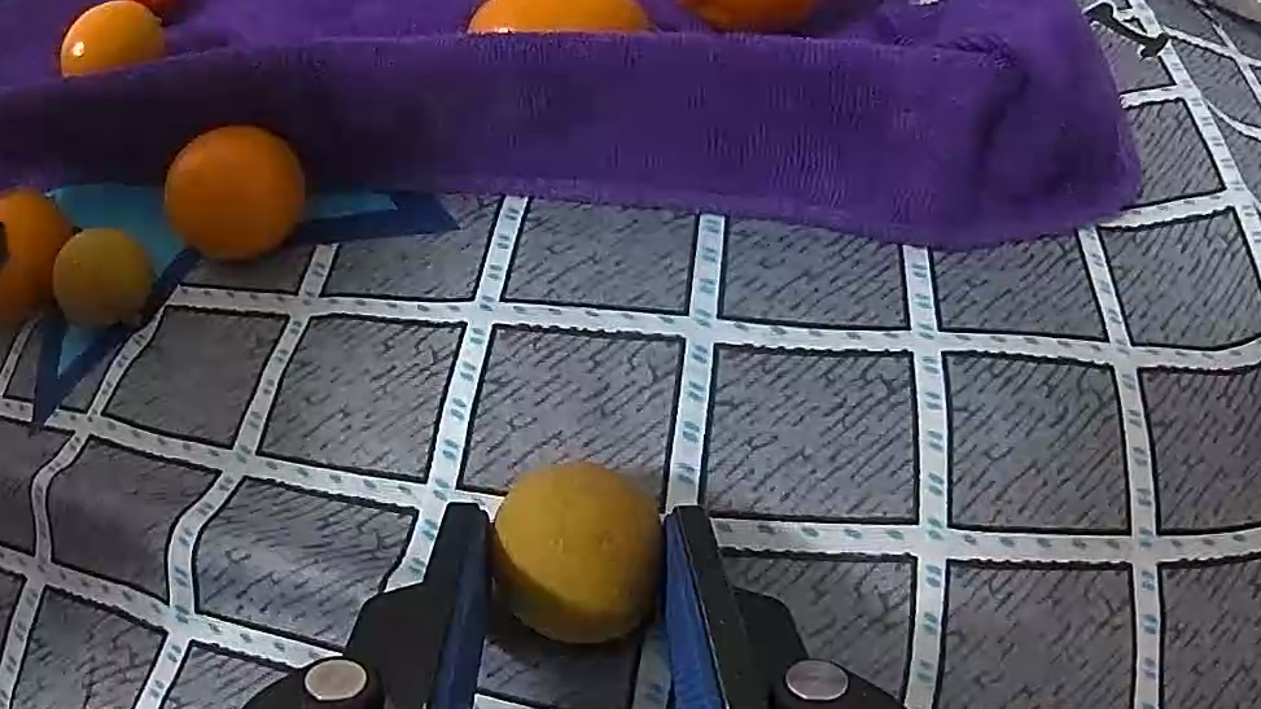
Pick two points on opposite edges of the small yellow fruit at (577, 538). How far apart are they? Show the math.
Actual size: about 2.7 cm
Opposite edges: (577, 462), (577, 646)
Size in the image = 646 - 462 = 184 px
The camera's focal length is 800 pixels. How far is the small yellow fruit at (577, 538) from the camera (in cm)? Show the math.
Depth = focal length * actual size / size in the image = 800 * 2.7 / 184 = 11.7 cm
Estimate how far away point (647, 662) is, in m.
0.116
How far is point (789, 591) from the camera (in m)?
0.118
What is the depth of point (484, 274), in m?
0.164
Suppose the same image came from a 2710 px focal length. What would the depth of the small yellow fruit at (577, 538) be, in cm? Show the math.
Depth = focal length * actual size / size in the image = 2710 * 2.7 / 184 = 39.8 cm
